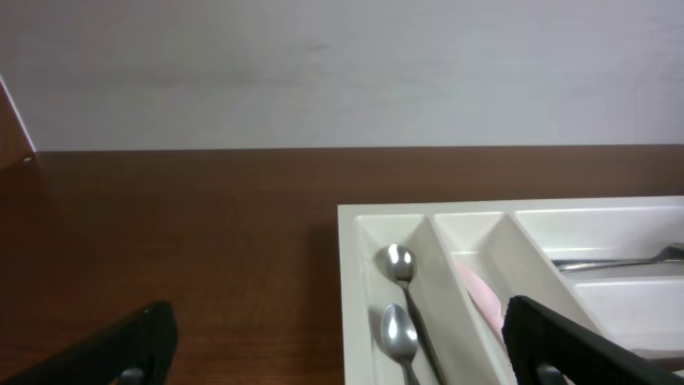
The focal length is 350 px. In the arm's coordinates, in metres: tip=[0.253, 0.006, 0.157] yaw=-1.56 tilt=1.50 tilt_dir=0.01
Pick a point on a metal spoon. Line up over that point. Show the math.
Metal spoon: at (400, 257)
Where the gripper would land: below the image
Gap right in the image ≈ 0.054 m
Gap up in the image ≈ 0.197 m
Image right, in the arm's axes = (cos(yaw), sin(yaw)) = (cos(-1.56), sin(-1.56)) = (0.011, -1.000)
Image up, in the arm's axes = (-sin(yaw), cos(yaw)) = (1.000, 0.011)
Move = gap right · image right + gap up · image up = 0.054 · (0.011, -1.000) + 0.197 · (1.000, 0.011) = (0.198, -0.052) m
New position = tip + move = (0.253, 0.006) + (0.198, -0.052) = (0.451, -0.046) m
Length of the move = √(0.198² + (-0.052)²) = 0.205 m
Lined up already (within 0.02 m)? 0.205 ≥ 0.02, so no
